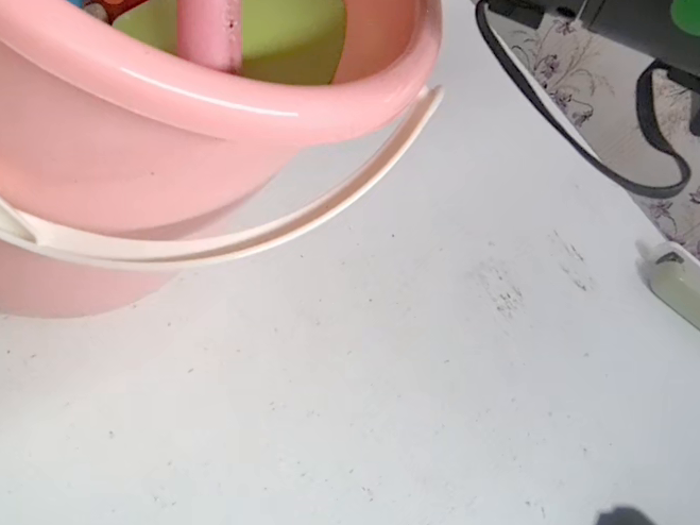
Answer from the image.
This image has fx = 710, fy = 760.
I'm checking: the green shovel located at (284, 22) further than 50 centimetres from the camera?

No

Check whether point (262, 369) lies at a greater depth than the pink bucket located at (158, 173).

Yes

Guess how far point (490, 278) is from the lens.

Point (490, 278) sits about 51.7 centimetres away.

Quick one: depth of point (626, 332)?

Looks like 58.7 centimetres.

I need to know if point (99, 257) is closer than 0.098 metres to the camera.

No

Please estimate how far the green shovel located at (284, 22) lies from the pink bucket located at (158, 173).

approx 11.4 centimetres

